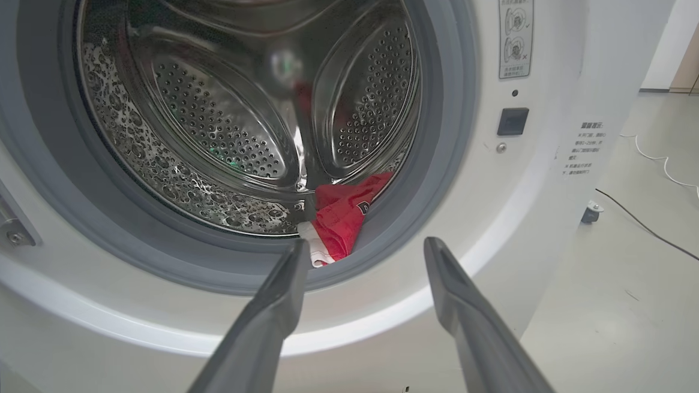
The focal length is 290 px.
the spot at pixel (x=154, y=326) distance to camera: 0.282 m
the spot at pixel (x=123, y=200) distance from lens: 0.254 m
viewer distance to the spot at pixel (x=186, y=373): 0.298 m
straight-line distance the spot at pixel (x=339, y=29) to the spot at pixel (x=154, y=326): 0.475 m
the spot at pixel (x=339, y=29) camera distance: 0.477 m
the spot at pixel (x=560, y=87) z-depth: 0.205 m
